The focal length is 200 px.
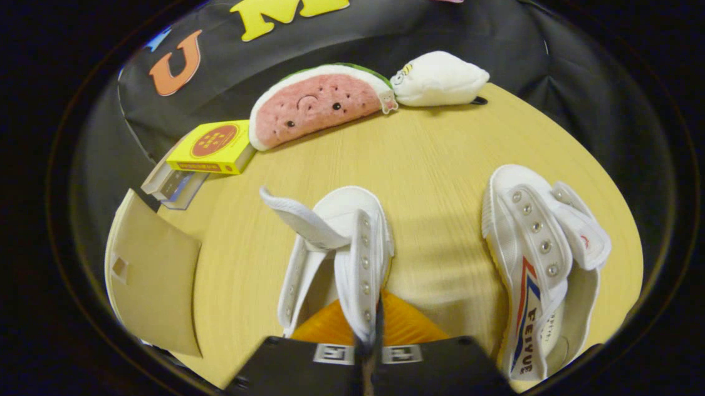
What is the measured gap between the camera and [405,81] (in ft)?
1.024

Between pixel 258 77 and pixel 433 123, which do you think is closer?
pixel 433 123

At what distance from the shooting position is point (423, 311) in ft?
0.430

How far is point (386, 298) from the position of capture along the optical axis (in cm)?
12.1

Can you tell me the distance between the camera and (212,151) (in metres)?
0.377

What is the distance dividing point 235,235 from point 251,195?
0.289 feet

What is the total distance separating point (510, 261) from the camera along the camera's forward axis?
10.5cm

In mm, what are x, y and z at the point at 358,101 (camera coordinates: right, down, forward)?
(5, -203, 328)

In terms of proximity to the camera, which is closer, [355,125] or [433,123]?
[433,123]

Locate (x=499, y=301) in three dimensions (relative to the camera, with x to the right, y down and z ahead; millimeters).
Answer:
(117, 98, 110)

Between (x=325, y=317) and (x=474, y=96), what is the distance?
428mm

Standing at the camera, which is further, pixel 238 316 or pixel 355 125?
pixel 355 125

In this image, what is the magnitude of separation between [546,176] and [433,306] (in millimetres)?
223

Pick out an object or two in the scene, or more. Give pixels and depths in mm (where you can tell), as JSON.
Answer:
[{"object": "storage box", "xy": [153, 274]}, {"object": "wooden table", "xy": [432, 163], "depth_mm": 236}, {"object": "yellow box", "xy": [215, 147], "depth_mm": 386}, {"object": "white canvas shoe", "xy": [337, 250]}, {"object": "clear holder", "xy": [171, 185]}, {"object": "watermelon-slice plush", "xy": [315, 103], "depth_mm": 319}]

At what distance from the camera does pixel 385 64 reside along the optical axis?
483 mm

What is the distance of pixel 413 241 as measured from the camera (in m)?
0.178

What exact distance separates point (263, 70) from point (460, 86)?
1.907ft

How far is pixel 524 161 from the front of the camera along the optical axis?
0.187 m
